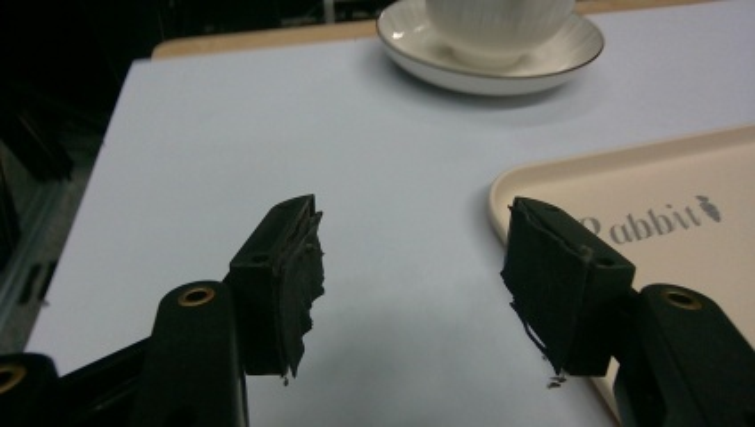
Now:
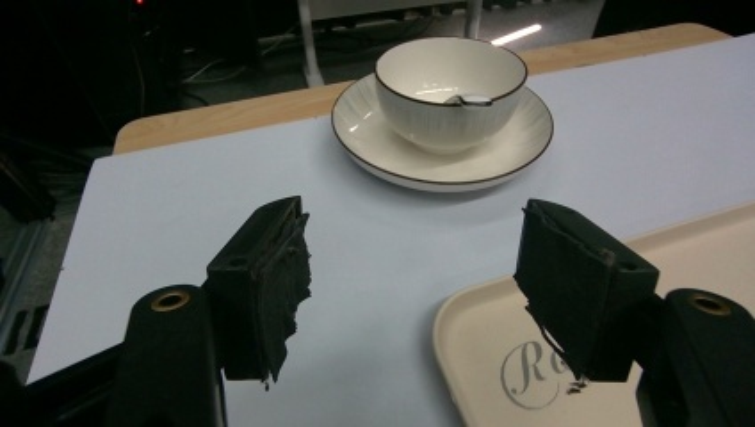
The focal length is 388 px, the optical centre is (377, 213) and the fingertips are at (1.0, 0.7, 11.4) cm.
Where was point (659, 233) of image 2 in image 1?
[703, 137]
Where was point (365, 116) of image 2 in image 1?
[412, 31]
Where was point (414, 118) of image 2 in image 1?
[465, 12]
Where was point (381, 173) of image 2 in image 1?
[430, 71]
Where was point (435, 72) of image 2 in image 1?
out of view
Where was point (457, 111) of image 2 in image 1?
[511, 3]
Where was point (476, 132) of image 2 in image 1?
[529, 31]
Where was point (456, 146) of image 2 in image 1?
[508, 53]
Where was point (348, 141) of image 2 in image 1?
[394, 47]
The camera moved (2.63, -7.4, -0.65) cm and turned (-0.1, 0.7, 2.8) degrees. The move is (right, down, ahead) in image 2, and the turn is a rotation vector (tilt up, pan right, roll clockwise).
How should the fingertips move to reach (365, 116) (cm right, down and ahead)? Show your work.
Match in image 1: (412, 31)
Lens distortion: small
With the camera's turn undone = (412, 31) rotated by (0.1, -0.7, -2.8) degrees = (398, 29)
Disparity in y = 29 - 116 = -87 px
Pixels from centre = 29 - 213 = -184 px
Depth = (focal length * move down - pixels from centre * move ahead) / disparity = (388 * (-7.4) - (-184) * (-0.65)) / (-87) = (-2871.2 - 119.6) / (-87) = -2990.8 / (-87) = 34.4 cm
Right of the camera = (x - centre x) * depth / focal length = (365 - 377) * 34.4 / 388 = -1.1 cm
Down from the camera = (y - centre y) * depth / focal length = (116 - 213) * 34.4 / 388 = -8.6 cm
From the fingertips = (right, down, depth) - fingertips = (-1.1, -8.6, 34.4) - (1.0, 0.7, 11.4) = (-2.1, -9.3, 23.0) cm
Would the fingertips close on that exact spot? no
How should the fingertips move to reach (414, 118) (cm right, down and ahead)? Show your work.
Match in image 1: (465, 12)
Lens distortion: small
With the camera's turn undone = (465, 12) rotated by (0.1, -0.7, -2.8) degrees = (450, 8)
Disparity in y = 8 - 118 = -110 px
Pixels from centre = 8 - 213 = -205 px
Depth = (focal length * move down - pixels from centre * move ahead) / disparity = (388 * (-7.4) - (-205) * (-0.65)) / (-110) = (-2871.2 - 133.25) / (-110) = -3004.45 / (-110) = 27.3 cm
Right of the camera = (x - centre x) * depth / focal length = (414 - 377) * 27.3 / 388 = 2.6 cm
Down from the camera = (y - centre y) * depth / focal length = (118 - 213) * 27.3 / 388 = -6.7 cm
From the fingertips = (right, down, depth) - fingertips = (2.6, -6.7, 27.3) - (1.0, 0.7, 11.4) = (1.6, -7.4, 15.9) cm
Would the fingertips close on that exact spot? no
